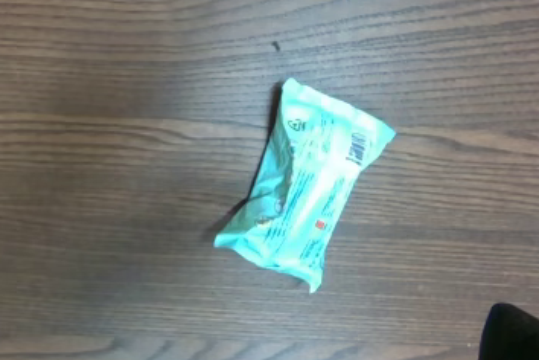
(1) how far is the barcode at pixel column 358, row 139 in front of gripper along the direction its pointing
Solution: about 23.1 centimetres
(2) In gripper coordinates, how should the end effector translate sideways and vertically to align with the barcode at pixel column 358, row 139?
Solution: right 9.7 centimetres and down 6.4 centimetres
